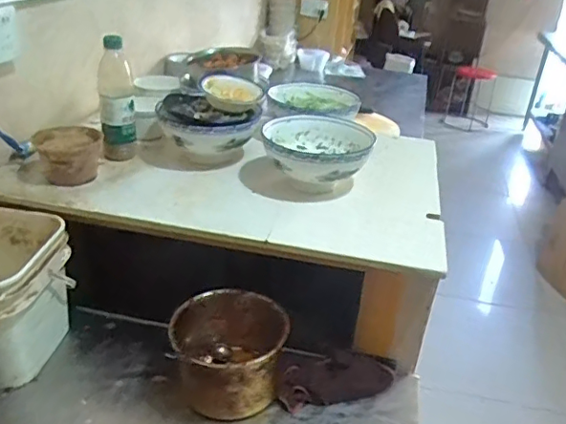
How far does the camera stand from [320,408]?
827mm

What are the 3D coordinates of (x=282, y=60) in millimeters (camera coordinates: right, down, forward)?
(-2, -686, 2493)

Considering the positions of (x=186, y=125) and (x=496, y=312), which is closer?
(x=186, y=125)

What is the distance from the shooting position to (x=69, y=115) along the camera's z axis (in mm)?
1107

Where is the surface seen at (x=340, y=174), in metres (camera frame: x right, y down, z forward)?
(0.094, -0.061, 0.896)

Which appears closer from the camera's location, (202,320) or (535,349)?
(202,320)

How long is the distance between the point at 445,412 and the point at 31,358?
149.1 centimetres

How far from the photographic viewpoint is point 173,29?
1.52 m

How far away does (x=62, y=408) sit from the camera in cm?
79.0

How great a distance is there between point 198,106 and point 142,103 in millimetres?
157

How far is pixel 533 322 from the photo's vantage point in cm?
220.9

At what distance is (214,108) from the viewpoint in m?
1.01

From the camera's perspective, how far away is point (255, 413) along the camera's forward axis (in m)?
0.80

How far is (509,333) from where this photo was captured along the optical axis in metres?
2.15

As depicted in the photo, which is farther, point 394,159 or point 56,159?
point 394,159

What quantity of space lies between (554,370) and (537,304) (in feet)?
1.27

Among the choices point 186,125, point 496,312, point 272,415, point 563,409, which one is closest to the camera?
point 272,415

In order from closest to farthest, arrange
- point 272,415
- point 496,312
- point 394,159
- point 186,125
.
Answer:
1. point 272,415
2. point 186,125
3. point 394,159
4. point 496,312

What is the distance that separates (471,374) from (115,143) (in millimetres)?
1576

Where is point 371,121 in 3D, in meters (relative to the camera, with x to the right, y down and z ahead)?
(0.299, -0.305, 1.860)

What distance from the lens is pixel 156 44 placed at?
149.4 cm

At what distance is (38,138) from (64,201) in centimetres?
13.3

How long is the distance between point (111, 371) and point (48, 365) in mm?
99
